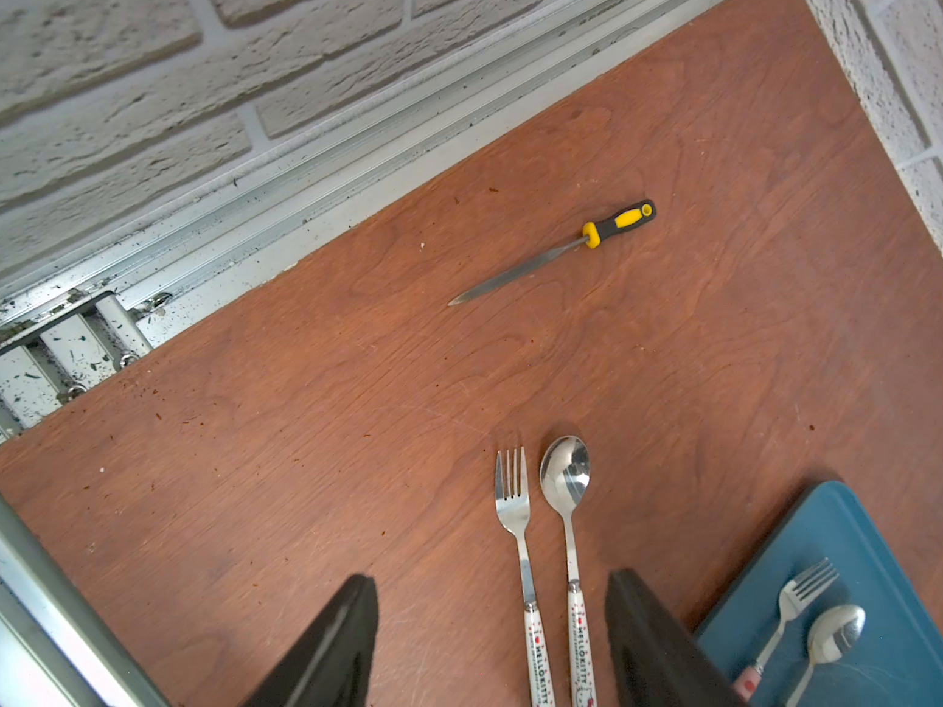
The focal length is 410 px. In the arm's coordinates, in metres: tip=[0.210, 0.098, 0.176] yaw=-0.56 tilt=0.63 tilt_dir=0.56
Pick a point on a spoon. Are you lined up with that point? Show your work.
Spoon: at (835, 632)
Going straight down, the gripper lands at: (413, 460)
Error right in the image ≈ 0.322 m
Error up in the image ≈ -0.136 m
Image right, in the arm's axes = (cos(yaw), sin(yaw)) = (cos(-0.56), sin(-0.56)) = (0.847, -0.531)
Image up, in the arm's axes = (-sin(yaw), cos(yaw)) = (0.531, 0.847)
Move = error right × image right + error up × image up = 0.322 × (0.847, -0.531) + (-0.136) × (0.531, 0.847) = (0.201, -0.286) m
Target = tip + move = (0.210, 0.098) + (0.201, -0.286) = (0.411, -0.188) m
Distance to move = √(0.201² + (-0.286)²) = 0.350 m
Lined up (within 0.02 m)? 0.350 ≥ 0.02, so no
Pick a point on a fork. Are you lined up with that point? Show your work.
Fork: at (510, 467)
Going straight down, the gripper lands at: (413, 460)
Error right in the image ≈ 0.064 m
Error up in the image ≈ -0.008 m
Image right, in the arm's axes = (cos(yaw), sin(yaw)) = (cos(-0.56), sin(-0.56)) = (0.847, -0.531)
Image up, in the arm's axes = (-sin(yaw), cos(yaw)) = (0.531, 0.847)
Move = error right × image right + error up × image up = 0.064 × (0.847, -0.531) + (-0.008) × (0.531, 0.847) = (0.050, -0.041) m
Target = tip + move = (0.210, 0.098) + (0.050, -0.041) = (0.260, 0.057) m
Distance to move = √(0.050² + (-0.041)²) = 0.065 m
Lined up (within 0.02 m)? 0.065 ≥ 0.02, so no
